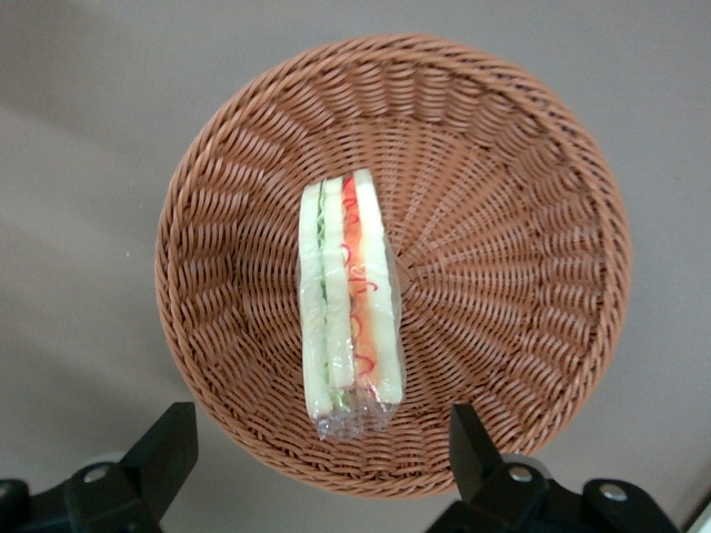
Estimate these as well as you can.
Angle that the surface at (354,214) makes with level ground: 39 degrees
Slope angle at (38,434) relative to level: 0 degrees
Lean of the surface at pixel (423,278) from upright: 88 degrees
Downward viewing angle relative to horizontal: 80 degrees
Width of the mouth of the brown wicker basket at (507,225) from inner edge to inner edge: 27.4 centimetres
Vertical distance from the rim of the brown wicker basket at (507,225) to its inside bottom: 4.6 centimetres
